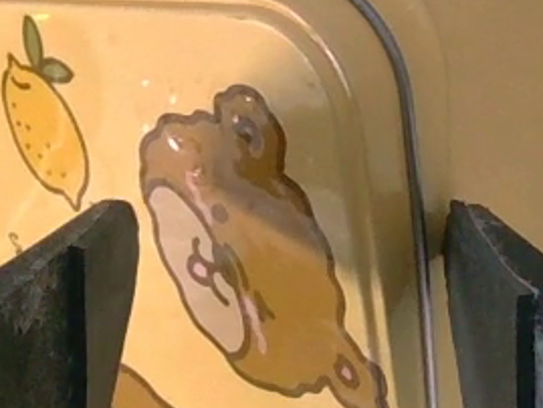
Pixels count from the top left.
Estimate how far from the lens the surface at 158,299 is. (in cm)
I'd estimate 18.5 centimeters.

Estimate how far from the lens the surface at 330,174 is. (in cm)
I'd estimate 13.8 centimeters.

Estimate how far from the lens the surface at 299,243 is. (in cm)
I'd estimate 14.9 centimeters.

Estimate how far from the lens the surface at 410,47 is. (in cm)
I'd estimate 13.9 centimeters.

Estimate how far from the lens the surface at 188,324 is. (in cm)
I'd estimate 18.0 centimeters.

